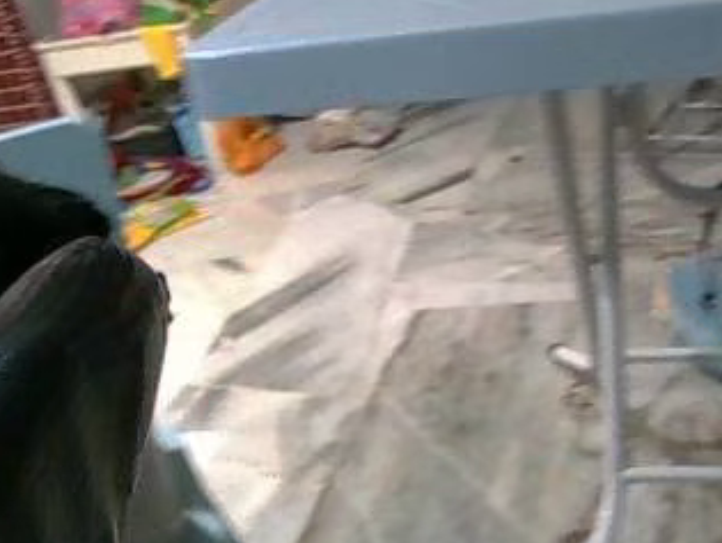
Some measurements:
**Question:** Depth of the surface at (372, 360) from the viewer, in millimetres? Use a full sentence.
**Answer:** Along the camera's viewing axis, the surface at (372, 360) is 1533 mm out.

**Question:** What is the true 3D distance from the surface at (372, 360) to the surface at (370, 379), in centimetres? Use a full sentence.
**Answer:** The distance from the surface at (372, 360) to the surface at (370, 379) is 4.9 cm.

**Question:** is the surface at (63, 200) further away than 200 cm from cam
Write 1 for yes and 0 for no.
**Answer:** 0

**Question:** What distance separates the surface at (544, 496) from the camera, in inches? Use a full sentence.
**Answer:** In camera coordinates, the surface at (544, 496) has a depth of 47.0 in.

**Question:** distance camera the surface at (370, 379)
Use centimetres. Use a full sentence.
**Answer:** Looking through the camera, the surface at (370, 379) is about 149.1 cm away.

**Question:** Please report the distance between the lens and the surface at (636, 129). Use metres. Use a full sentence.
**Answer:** Along the camera's viewing axis, the surface at (636, 129) is 0.973 m out.

